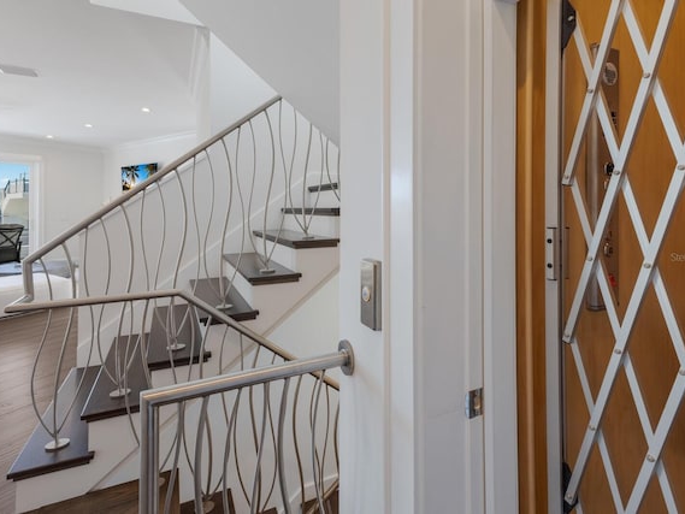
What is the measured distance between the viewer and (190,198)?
2.98 meters

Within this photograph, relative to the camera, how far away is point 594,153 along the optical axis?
0.70 metres

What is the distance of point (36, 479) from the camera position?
1.68 metres

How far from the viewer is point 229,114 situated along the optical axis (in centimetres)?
305

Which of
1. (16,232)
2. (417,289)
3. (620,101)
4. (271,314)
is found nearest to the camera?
(417,289)

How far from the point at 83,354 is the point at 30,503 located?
1.12 metres

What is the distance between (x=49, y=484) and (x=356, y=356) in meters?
1.90

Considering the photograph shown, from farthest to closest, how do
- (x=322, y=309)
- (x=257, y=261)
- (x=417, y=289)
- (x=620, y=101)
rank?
(x=322, y=309), (x=257, y=261), (x=620, y=101), (x=417, y=289)

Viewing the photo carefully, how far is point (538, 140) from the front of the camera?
2.24 feet

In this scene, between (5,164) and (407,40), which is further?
(5,164)

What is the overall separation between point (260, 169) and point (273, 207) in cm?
34

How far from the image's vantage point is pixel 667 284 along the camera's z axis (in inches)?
29.5

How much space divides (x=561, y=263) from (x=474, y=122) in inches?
11.1

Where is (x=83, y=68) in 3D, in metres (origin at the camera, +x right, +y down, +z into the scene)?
(-2.47, -1.80, 3.63)

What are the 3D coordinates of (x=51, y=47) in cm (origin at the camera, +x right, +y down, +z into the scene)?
(-245, -176, 319)

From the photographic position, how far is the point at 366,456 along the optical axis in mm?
684

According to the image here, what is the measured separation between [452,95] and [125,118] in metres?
6.03

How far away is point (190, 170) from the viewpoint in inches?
115

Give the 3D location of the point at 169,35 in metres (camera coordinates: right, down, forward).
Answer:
(-1.40, -1.79, 3.10)

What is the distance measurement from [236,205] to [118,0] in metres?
1.58

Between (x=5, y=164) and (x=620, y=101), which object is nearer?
(x=620, y=101)

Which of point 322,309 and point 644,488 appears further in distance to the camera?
point 322,309

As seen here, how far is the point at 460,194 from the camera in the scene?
2.06ft
